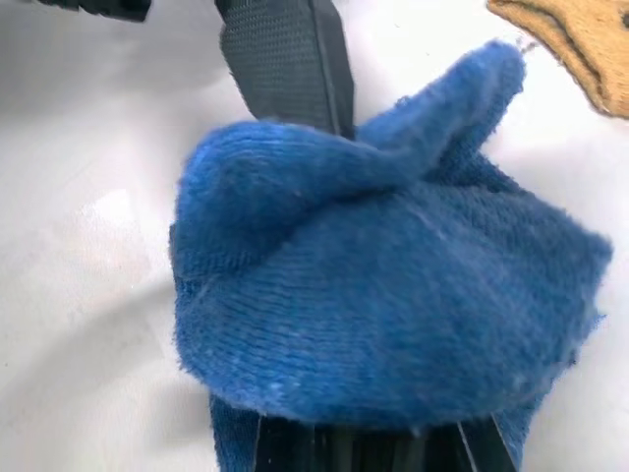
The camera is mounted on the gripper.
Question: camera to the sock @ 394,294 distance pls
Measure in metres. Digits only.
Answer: 0.055

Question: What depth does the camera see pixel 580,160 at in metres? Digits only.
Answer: 0.123

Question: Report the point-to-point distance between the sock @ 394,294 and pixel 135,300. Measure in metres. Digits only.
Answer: 0.085

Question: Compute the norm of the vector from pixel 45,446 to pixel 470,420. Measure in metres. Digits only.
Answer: 0.104

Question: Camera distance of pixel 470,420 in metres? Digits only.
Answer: 0.057

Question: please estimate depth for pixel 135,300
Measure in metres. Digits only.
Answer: 0.113

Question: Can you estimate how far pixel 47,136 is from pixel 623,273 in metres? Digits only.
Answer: 0.191

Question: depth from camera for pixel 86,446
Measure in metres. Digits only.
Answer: 0.098

